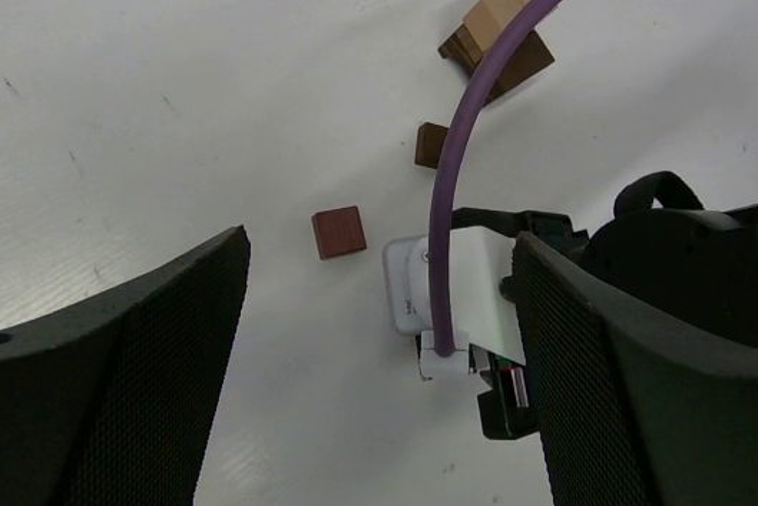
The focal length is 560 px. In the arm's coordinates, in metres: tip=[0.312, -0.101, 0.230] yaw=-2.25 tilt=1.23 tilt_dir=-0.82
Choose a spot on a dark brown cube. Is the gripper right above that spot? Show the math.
Dark brown cube: at (338, 227)
Going straight down, the gripper lands at: (260, 307)
Gap right in the picture ≈ 0.044 m
Gap up in the picture ≈ 0.052 m
Picture right, in the arm's axes = (cos(yaw), sin(yaw)) = (cos(-2.25), sin(-2.25)) = (-0.628, -0.778)
Picture up, in the arm's axes = (-sin(yaw), cos(yaw)) = (0.778, -0.628)
Move = gap right · picture right + gap up · picture up = 0.044 · (-0.628, -0.778) + 0.052 · (0.778, -0.628) = (0.013, -0.067) m
New position = tip + move = (0.312, -0.101) + (0.013, -0.067) = (0.325, -0.168) m
Distance to move = √(0.013² + (-0.067)²) = 0.068 m
Lined up (within 0.02 m)? 0.068 ≥ 0.02, so no
